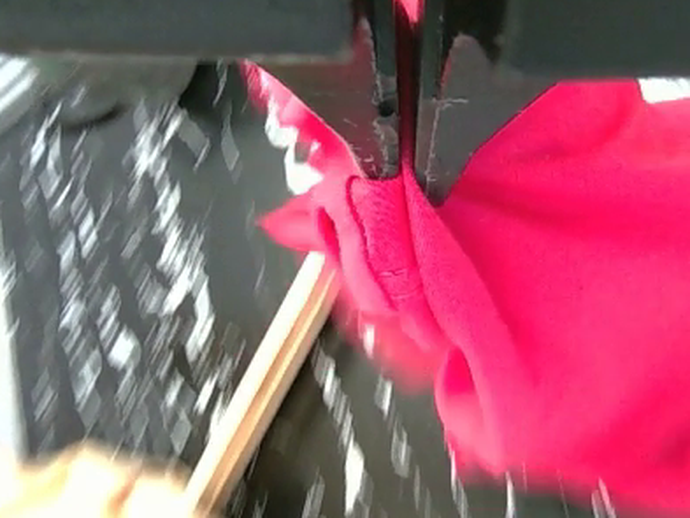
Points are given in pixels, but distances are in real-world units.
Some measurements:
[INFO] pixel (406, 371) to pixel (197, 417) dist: 184 millimetres
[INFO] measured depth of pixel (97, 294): 581 millimetres
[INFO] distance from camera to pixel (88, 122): 538 millimetres
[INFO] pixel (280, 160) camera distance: 455 millimetres
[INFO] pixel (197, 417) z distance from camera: 495 millimetres
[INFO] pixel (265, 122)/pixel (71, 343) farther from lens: pixel (71, 343)
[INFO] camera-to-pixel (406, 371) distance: 386 millimetres
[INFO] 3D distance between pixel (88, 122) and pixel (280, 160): 179 millimetres
